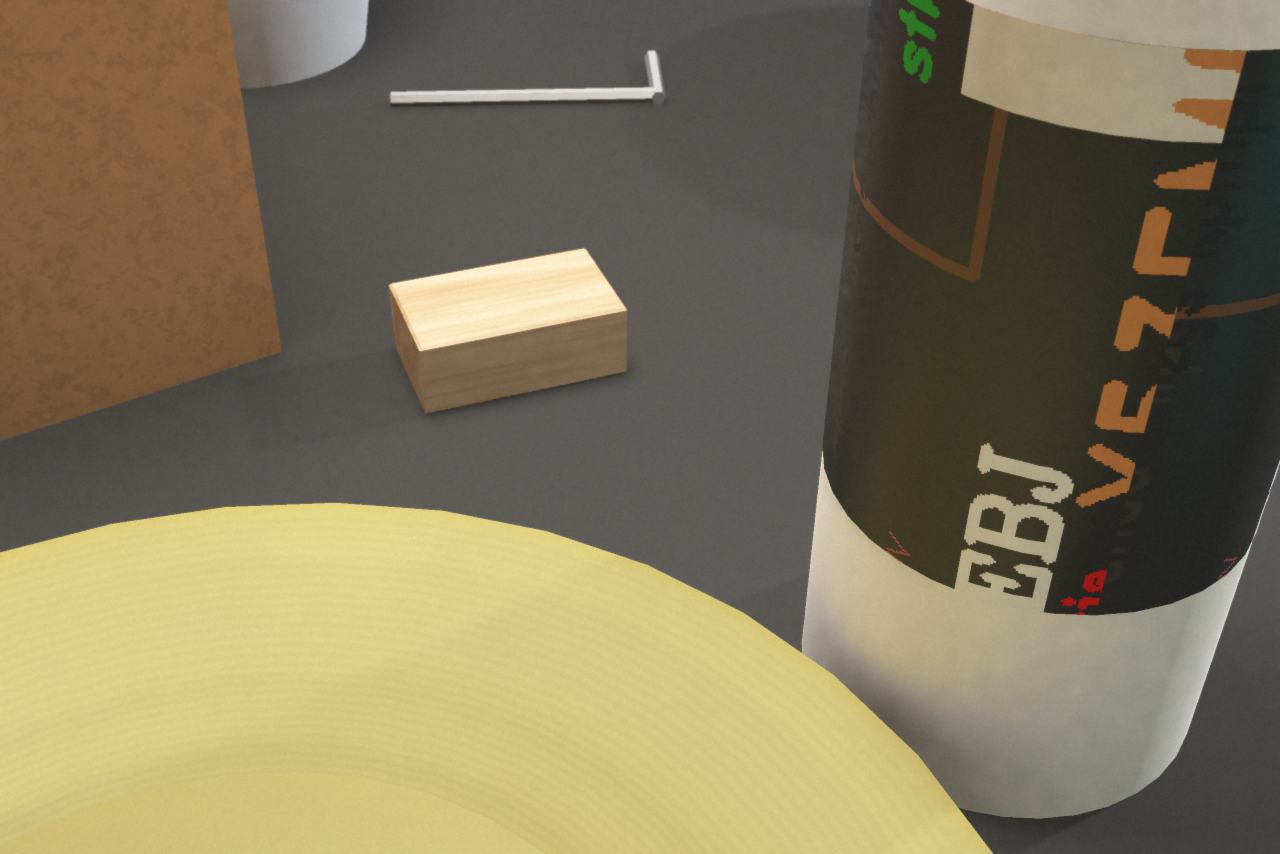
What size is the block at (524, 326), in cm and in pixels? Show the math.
Physical size: about 4.5 cm
Edges: (397, 350), (625, 309)
Apparent size = sqrt((625 - 397)^2 + (350 - 309)^2) = 232 px
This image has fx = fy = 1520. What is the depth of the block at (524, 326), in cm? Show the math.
Depth = focal length * physical size / apparent size = 1520 * 4.5 / 232 = 29.5 cm
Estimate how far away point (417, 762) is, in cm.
21.5
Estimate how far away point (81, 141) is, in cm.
26.0
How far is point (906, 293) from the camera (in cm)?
17.8
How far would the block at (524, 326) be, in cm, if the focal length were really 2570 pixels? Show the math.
Depth = focal length * physical size / apparent size = 2570 * 4.5 / 232 = 49.8 cm
